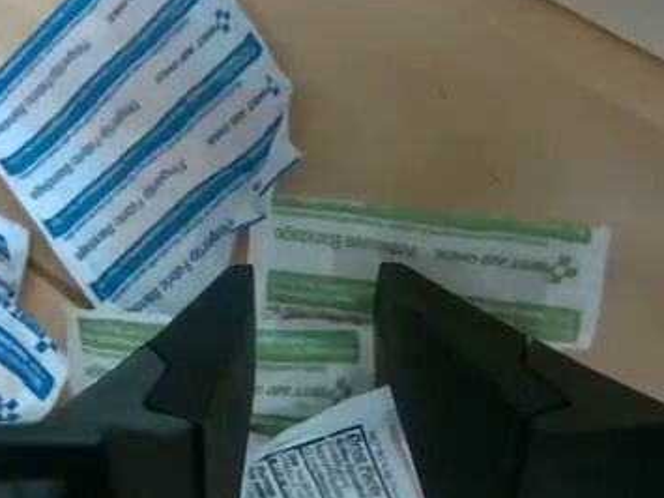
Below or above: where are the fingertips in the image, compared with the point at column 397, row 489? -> Above
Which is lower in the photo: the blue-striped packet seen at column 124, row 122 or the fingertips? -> The fingertips
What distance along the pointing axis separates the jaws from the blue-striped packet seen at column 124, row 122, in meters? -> Approx. 0.022 m
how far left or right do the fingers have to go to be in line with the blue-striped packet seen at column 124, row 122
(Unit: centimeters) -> Left by 4.0 cm
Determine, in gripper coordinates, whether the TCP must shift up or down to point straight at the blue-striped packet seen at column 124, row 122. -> Up
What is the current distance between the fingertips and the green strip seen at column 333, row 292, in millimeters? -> Approx. 4 mm
